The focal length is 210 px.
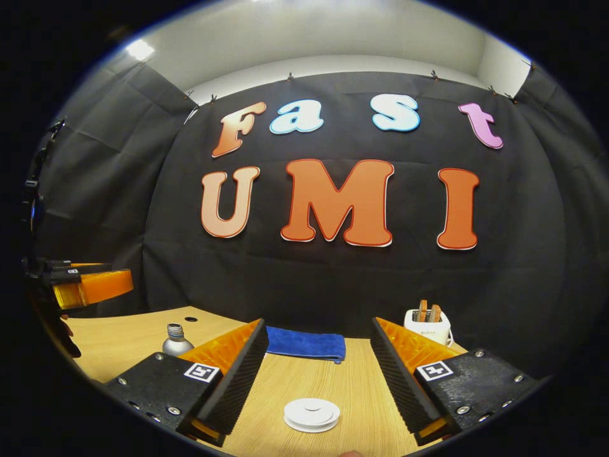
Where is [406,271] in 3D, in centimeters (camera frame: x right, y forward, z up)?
(32.9, 57.7, -15.6)

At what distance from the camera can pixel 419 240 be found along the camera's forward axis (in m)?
0.569

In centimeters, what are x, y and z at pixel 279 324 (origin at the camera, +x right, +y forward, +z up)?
(-9.9, 67.8, -40.6)

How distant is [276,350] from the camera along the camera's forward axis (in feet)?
1.641

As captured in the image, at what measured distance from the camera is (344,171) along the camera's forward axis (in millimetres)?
652

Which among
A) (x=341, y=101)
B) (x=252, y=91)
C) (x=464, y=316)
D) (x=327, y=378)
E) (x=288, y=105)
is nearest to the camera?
(x=327, y=378)

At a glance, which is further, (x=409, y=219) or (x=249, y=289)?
(x=249, y=289)

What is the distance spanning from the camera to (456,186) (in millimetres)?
526

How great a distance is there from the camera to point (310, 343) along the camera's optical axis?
1.806 ft

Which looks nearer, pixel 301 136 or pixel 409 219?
pixel 409 219

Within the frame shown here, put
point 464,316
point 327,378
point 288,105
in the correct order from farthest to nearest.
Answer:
1. point 288,105
2. point 464,316
3. point 327,378

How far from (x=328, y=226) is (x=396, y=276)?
29.3 centimetres

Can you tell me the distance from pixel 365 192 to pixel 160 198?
0.954 meters

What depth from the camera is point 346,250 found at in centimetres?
63.2

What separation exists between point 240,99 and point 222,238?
2.764ft

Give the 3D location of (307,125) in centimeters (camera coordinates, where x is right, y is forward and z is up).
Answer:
(0.6, 73.2, 48.2)

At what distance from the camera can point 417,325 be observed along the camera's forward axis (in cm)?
38.3

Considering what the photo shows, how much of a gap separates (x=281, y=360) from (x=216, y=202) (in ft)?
2.307

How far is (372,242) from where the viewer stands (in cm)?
61.0

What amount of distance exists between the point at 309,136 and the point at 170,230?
78.3 centimetres

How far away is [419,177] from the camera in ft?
1.890

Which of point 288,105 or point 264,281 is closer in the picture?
point 264,281
